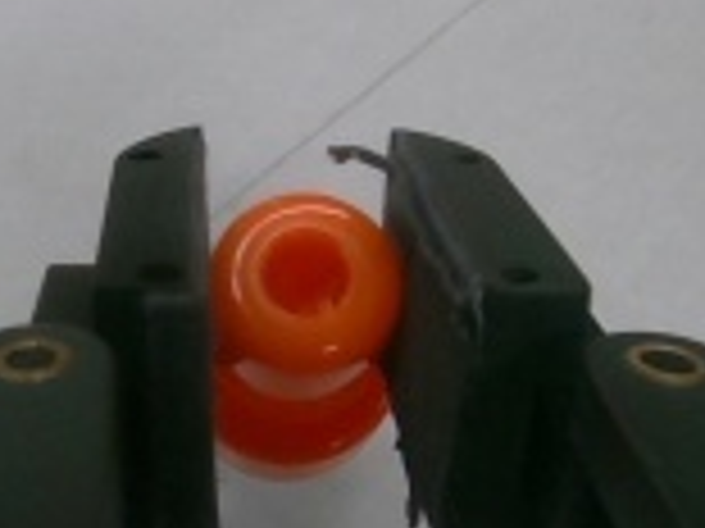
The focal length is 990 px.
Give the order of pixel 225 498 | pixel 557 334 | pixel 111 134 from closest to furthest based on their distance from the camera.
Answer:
pixel 557 334 → pixel 225 498 → pixel 111 134

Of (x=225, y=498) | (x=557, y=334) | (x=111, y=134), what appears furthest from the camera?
(x=111, y=134)

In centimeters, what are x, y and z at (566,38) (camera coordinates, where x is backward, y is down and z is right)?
(-17.3, -3.7, 3.5)

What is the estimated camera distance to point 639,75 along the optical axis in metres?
0.171

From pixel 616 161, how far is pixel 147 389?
0.338 ft

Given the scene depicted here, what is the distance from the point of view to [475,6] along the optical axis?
0.571ft

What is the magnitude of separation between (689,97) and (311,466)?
0.318 ft

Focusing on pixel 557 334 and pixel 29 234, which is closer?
pixel 557 334

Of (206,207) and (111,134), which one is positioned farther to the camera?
(111,134)

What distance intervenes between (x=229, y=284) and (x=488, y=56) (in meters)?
0.083

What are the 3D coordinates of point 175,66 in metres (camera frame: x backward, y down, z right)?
(-0.163, -0.033, -0.030)

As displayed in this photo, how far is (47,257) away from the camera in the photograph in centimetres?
14.5

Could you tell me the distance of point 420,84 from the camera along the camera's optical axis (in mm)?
166

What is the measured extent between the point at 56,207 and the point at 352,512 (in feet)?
0.210

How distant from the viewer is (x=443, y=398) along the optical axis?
92 mm

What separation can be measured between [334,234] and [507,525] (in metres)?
0.034

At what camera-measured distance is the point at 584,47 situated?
173 millimetres

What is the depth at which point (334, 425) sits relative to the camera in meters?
0.110

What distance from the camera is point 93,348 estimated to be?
0.078m

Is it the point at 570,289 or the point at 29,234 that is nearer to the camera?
the point at 570,289

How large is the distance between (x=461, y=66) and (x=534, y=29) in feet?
0.049

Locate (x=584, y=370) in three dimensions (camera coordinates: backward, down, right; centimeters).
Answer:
(-8.2, 0.9, 1.8)

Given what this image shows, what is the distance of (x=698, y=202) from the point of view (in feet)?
0.529
